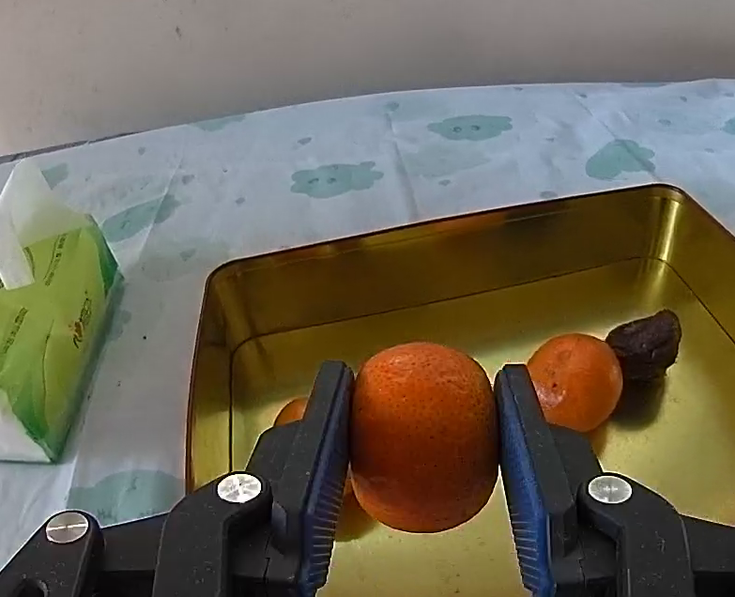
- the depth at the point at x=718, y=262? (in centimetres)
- The camera is 23.6 centimetres from the point at x=718, y=262.
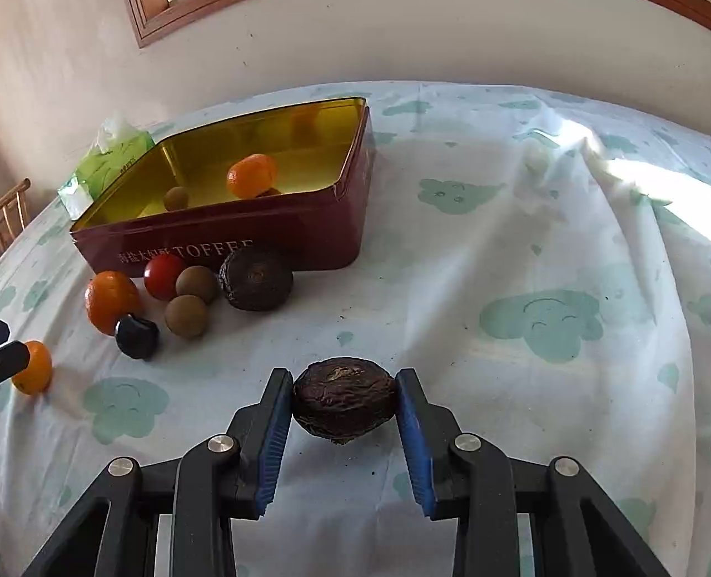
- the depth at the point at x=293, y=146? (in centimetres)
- The camera is 32.2 centimetres from the point at x=293, y=146.
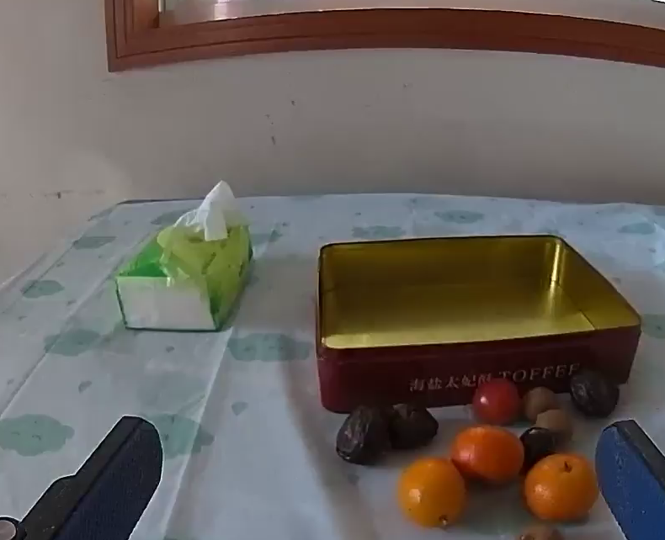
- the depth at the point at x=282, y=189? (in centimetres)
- The camera is 92.4 centimetres from the point at x=282, y=189.
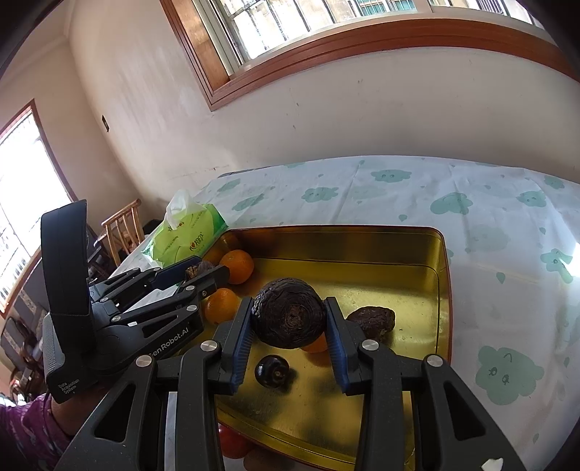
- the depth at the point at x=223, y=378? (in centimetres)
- The camera is 6.5 centimetres from the point at x=223, y=378.
